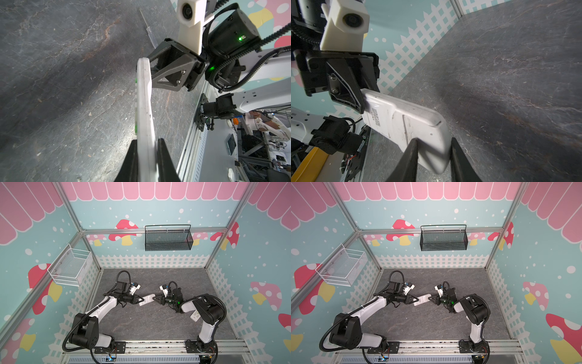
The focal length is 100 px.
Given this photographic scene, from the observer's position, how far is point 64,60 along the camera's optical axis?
184 millimetres

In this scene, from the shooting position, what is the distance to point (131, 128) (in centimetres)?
23.9

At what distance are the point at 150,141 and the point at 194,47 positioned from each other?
0.163 metres

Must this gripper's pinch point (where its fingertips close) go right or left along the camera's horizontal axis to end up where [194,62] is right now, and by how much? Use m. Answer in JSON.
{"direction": "right", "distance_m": 0.077}

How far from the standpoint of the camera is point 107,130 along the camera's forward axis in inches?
8.00

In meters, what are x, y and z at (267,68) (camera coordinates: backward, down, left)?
(-0.219, -0.040, -0.259)

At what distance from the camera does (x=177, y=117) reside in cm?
36.5

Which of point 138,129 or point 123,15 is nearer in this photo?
point 138,129

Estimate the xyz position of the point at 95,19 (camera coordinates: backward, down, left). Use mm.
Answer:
(-242, -152, 124)

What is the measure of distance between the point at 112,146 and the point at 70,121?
0.088 metres

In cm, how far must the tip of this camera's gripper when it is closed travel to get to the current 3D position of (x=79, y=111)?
14.9

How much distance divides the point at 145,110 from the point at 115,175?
0.181 metres

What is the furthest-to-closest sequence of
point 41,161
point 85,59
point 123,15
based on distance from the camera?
point 123,15
point 85,59
point 41,161

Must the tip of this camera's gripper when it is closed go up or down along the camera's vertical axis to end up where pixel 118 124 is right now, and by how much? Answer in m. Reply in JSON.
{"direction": "down", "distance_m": 0.023}

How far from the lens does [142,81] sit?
0.116 m

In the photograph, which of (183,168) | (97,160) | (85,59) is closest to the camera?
(97,160)

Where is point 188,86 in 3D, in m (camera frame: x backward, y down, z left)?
(-0.208, -0.003, -0.083)

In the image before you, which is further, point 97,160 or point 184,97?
point 184,97

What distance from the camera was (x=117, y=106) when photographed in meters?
0.229

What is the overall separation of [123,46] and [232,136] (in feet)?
2.920

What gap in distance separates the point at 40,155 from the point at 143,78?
0.573ft

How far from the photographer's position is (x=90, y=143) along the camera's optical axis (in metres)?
0.181

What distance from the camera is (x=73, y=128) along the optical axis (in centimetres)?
17.0

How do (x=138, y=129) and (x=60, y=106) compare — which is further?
(x=60, y=106)

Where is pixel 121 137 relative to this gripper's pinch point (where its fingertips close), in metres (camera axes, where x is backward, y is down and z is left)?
(-0.124, 0.049, 0.055)

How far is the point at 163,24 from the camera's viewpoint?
455 millimetres

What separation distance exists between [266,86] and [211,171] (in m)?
0.369
